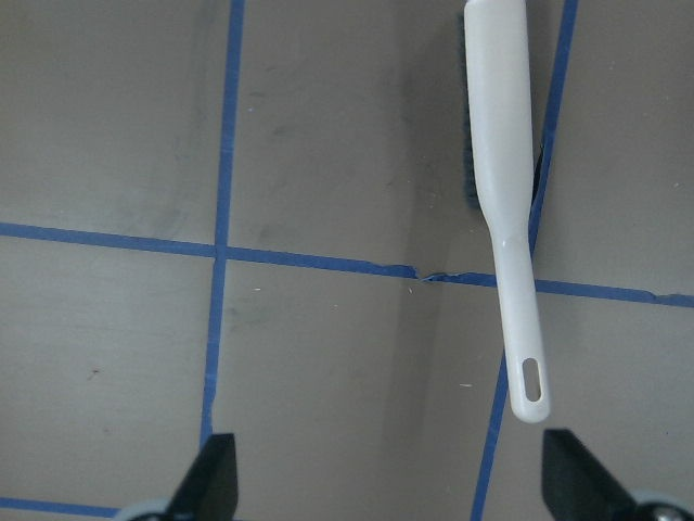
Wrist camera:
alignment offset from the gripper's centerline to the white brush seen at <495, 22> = 3.0 inches to the right, 7.5 inches up
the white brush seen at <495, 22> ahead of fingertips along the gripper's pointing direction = 6.5 inches
